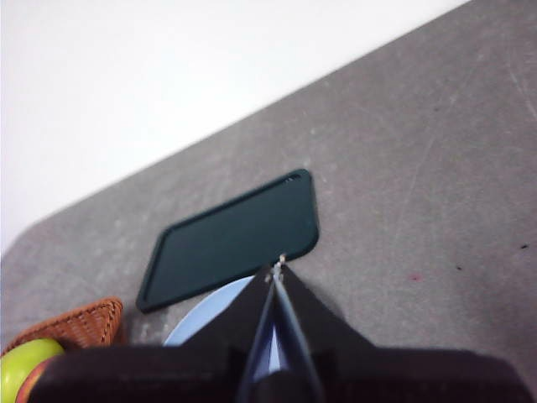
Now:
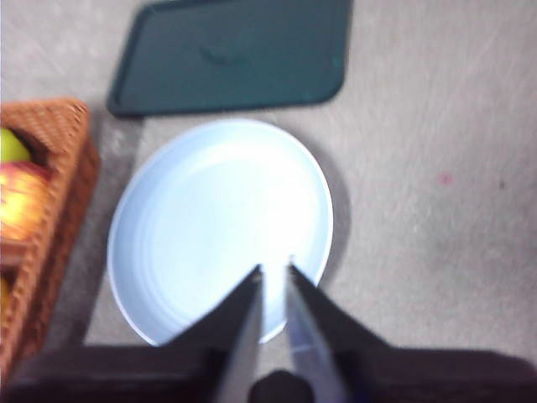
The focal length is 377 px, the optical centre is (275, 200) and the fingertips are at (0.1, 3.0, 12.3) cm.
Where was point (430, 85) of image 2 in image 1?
[382, 218]
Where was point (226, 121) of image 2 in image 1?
[231, 281]
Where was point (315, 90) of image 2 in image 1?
[298, 244]
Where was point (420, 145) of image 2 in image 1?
[387, 259]
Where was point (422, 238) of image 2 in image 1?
[412, 328]
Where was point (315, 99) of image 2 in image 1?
[300, 251]
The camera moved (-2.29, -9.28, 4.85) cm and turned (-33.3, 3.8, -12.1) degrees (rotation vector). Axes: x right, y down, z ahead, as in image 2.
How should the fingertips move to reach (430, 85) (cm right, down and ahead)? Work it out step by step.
In image 1: (382, 218)
Lens distortion: small
With the camera's turn undone = (382, 218) rotated by (33.3, -3.8, 12.1) degrees = (386, 6)
Disparity in y = 6 - 85 = -79 px
Pixels from centre = 6 - 200 = -194 px
Depth = (focal length * move down - pixels from centre * move ahead) / disparity = (377 * (-9.28) - (-194) * 4.85) / (-79) = (-3498.56 - (-940.9)) / (-79) = -2557.66 / (-79) = 32.4 cm
Right of the camera = (x - centre x) * depth / focal length = (430 - 275) * 32.4 / 377 = 13.3 cm
Down from the camera = (y - centre y) * depth / focal length = (85 - 200) * 32.4 / 377 = -9.9 cm
Offset = (right, down, depth) - fingertips = (13.3, -9.9, 32.4) - (0.1, 3.0, 12.3) = (13.2, -12.9, 20.1) cm
Between the fingers? no
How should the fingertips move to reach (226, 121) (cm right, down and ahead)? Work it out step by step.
In image 1: (231, 281)
Lens distortion: small
With the camera's turn undone = (231, 281) rotated by (33.3, -3.8, 12.1) degrees = (209, 40)
Disparity in y = 40 - 121 = -81 px
Pixels from centre = 40 - 200 = -160 px
Depth = (focal length * move down - pixels from centre * move ahead) / disparity = (377 * (-9.28) - (-160) * 4.85) / (-81) = (-3498.56 - (-776)) / (-81) = -2722.56 / (-81) = 33.6 cm
Right of the camera = (x - centre x) * depth / focal length = (226 - 275) * 33.6 / 377 = -4.4 cm
Down from the camera = (y - centre y) * depth / focal length = (121 - 200) * 33.6 / 377 = -7.0 cm
Offset = (right, down, depth) - fingertips = (-4.4, -7.0, 33.6) - (0.1, 3.0, 12.3) = (-4.5, -10.0, 21.3) cm
Between the fingers? no
